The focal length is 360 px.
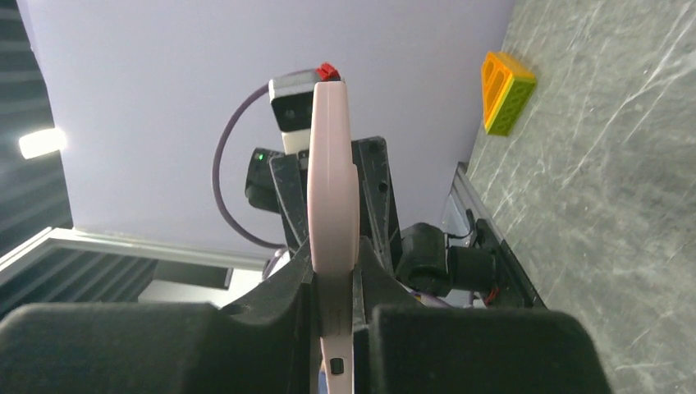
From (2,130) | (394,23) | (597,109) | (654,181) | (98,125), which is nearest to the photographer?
(654,181)

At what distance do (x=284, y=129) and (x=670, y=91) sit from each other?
0.298 meters

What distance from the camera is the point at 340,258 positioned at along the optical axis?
9.5 centimetres

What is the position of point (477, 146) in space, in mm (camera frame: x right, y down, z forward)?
(227, -90, 658)

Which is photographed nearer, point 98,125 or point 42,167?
point 98,125

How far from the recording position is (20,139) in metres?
2.007

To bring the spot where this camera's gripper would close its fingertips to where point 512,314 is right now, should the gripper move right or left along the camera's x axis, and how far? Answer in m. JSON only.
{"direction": "right", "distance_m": 0.021}

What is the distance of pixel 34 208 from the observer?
7.383ft

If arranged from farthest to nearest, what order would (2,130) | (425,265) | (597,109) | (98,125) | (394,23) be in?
1. (2,130)
2. (98,125)
3. (394,23)
4. (425,265)
5. (597,109)

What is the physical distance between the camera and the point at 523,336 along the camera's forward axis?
0.105ft

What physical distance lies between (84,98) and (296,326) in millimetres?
862

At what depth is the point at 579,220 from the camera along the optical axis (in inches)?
13.65

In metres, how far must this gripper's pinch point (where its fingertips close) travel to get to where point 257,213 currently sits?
0.698

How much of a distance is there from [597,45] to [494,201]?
259 millimetres

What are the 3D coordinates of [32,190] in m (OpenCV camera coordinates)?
(-2.034, -0.034, 2.224)

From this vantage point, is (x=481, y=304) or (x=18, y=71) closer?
(x=481, y=304)

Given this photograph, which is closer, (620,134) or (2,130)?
(620,134)

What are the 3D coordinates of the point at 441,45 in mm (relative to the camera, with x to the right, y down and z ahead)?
(158, -270, 638)

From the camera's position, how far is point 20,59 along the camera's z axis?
2104mm

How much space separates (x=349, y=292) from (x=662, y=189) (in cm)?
27.9

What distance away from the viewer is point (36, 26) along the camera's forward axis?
0.657m

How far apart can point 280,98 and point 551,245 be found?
323 mm

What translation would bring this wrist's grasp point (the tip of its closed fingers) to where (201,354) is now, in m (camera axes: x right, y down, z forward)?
(-0.010, -0.002, -0.113)

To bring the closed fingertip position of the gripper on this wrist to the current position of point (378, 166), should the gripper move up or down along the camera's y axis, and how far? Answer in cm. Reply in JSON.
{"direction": "up", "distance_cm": 4.1}

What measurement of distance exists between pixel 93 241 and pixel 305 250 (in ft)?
3.052

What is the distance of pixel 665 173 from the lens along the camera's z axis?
0.847ft

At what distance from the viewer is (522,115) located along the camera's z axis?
1.620 feet
